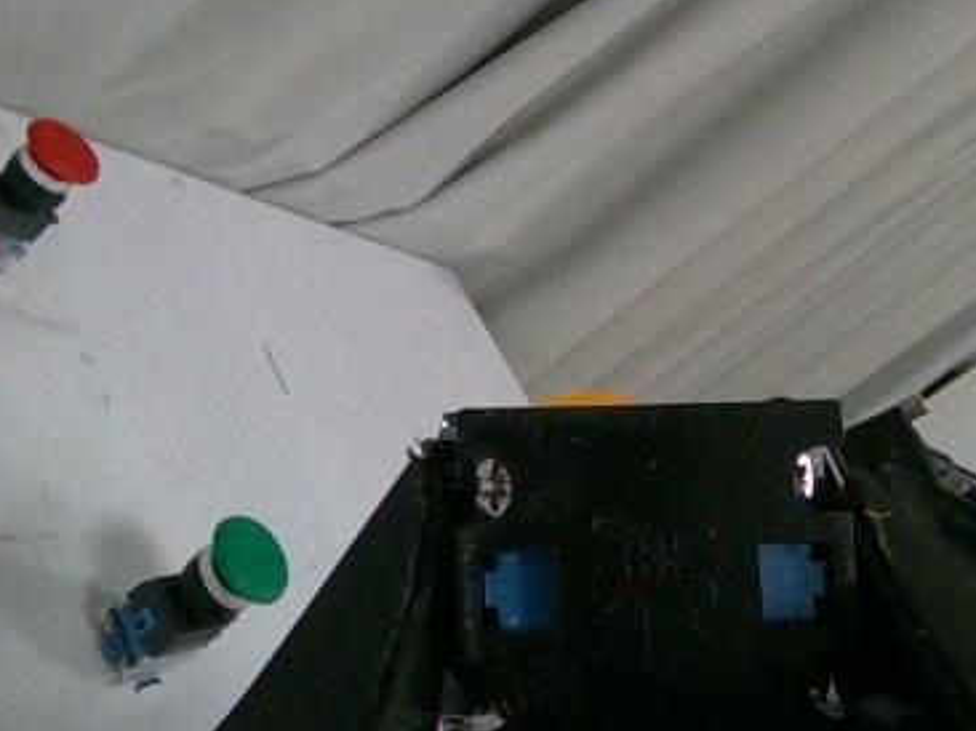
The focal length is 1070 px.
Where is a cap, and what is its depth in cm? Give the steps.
Pixel: (252, 569)
Opposite edges: (249, 518), (249, 601)
Size in pixels = 601 − 518 = 83 px
Real size ≈ 3.3 cm
Distance from the camera = focal length × real size / size in pixels = 1070 × 3.3 / 83 = 42.5 cm
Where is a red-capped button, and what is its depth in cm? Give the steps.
Pixel: (62, 150)
Opposite edges: (27, 135), (96, 170)
Size in pixels = √((96 − 27)² + (170 − 135)²) = 77 px
Real size ≈ 3.4 cm
Distance from the camera = focal length × real size / size in pixels = 1070 × 3.4 / 77 = 47.2 cm
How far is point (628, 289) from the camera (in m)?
1.073
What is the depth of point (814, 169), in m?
1.127
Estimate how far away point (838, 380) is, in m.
1.718
